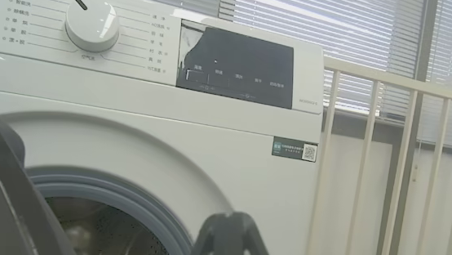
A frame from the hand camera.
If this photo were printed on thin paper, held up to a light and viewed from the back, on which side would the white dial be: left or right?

right

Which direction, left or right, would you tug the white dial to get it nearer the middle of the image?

right

